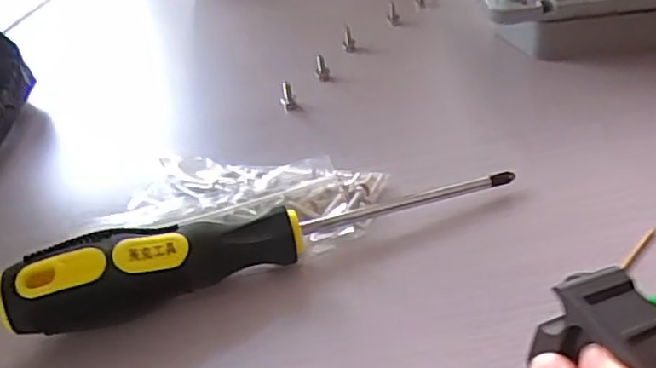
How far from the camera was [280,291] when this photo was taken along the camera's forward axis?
24.6 centimetres

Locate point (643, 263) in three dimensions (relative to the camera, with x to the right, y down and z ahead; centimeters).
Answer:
(12.0, 3.0, 23.6)

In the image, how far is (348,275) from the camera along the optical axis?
0.25m

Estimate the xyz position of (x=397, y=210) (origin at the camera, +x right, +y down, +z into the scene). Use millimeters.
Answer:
(29, 11, 262)

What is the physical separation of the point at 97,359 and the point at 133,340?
0.044 ft

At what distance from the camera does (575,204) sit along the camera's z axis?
0.27 metres

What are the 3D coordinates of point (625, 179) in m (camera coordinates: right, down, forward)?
(0.130, -0.002, 0.271)

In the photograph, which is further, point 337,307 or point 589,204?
point 589,204

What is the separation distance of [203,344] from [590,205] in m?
0.17

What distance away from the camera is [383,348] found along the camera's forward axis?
0.725 feet

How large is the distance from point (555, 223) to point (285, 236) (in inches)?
4.37

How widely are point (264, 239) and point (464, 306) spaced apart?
0.08 m

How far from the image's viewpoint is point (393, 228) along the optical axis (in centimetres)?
26.2

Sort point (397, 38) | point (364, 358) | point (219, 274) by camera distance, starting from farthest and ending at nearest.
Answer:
point (397, 38)
point (219, 274)
point (364, 358)

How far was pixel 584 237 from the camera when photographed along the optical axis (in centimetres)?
25.0

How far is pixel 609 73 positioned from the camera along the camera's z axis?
343mm

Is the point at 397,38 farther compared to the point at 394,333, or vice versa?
the point at 397,38

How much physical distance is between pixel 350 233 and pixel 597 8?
182 mm

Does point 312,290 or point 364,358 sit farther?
point 312,290

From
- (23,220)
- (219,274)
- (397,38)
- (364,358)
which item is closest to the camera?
(364,358)

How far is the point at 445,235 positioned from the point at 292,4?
0.26 m

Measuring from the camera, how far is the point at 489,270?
0.24 metres

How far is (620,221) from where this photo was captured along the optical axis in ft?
0.83
